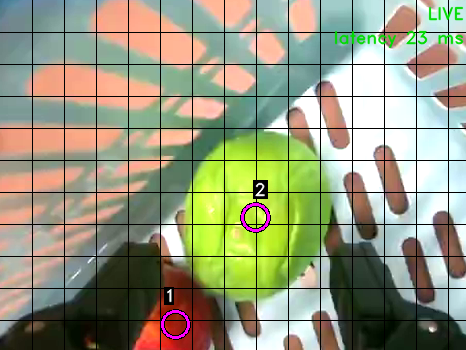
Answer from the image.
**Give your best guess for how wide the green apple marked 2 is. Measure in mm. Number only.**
67

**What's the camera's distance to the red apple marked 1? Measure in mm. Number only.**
184

